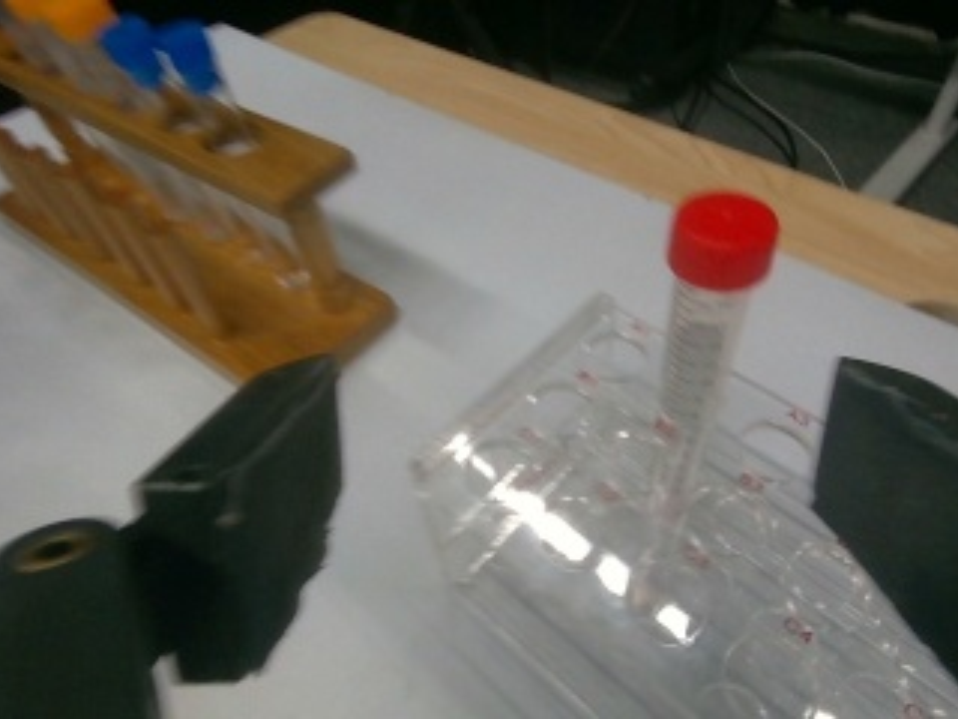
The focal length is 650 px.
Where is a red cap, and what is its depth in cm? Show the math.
Pixel: (722, 223)
Edge pixels: (672, 231), (775, 251)
Size in the image = sqrt((775 - 672)^2 + (251 - 231)^2) = 105 px
Actual size: about 2.0 cm
Distance = focal length * actual size / size in the image = 650 * 2.0 / 105 = 12.4 cm
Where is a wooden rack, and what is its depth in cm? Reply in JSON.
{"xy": [217, 262], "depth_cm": 30.3}
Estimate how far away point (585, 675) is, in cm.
19.1
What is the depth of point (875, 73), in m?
1.659
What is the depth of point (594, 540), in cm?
14.6
